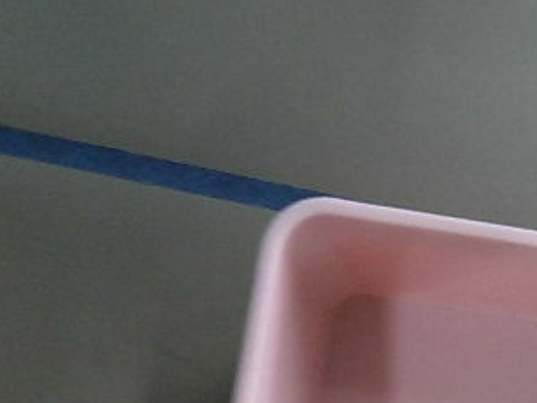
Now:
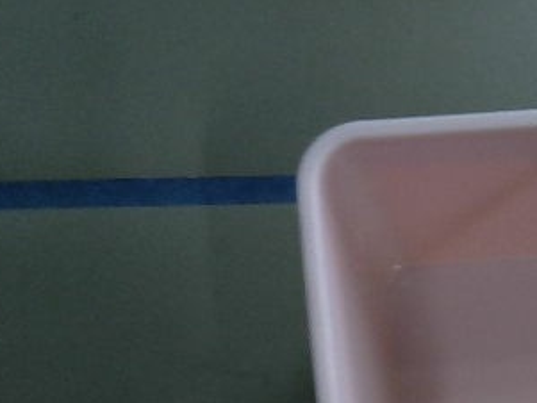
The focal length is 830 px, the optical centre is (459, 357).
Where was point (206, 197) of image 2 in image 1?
[182, 183]
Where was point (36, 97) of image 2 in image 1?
[37, 46]
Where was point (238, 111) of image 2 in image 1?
[231, 107]
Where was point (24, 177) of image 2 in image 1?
[9, 123]
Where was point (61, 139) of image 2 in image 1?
[53, 95]
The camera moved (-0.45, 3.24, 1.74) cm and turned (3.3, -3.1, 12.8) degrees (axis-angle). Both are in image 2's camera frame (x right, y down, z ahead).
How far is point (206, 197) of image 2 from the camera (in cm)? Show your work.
In image 1: (182, 183)
Lens distortion: small
Without the rotation = (182, 183) rotated by (-3.3, 3.1, -12.8) degrees = (207, 293)
Shift in y = 293 - 197 = 96 px
Pixels from centre = 293 - 357 = -64 px
Depth = (focal length * move down - pixels from centre * move ahead) / shift = (830 * 3.24 - (-64) * 1.74) / 96 = (2689.2 - (-111.36)) / 96 = 2800.56 / 96 = 29.2 cm
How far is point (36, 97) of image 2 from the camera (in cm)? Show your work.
In image 1: (37, 46)
Lens distortion: small
Without the rotation = (37, 46) rotated by (-3.3, 3.1, -12.8) degrees = (48, 198)
Shift in y = 198 - 97 = 101 px
Pixels from centre = 198 - 357 = -159 px
Depth = (focal length * move down - pixels from centre * move ahead) / shift = (830 * 3.24 - (-159) * 1.74) / 101 = (2689.2 - (-276.66)) / 101 = 2965.86 / 101 = 29.4 cm
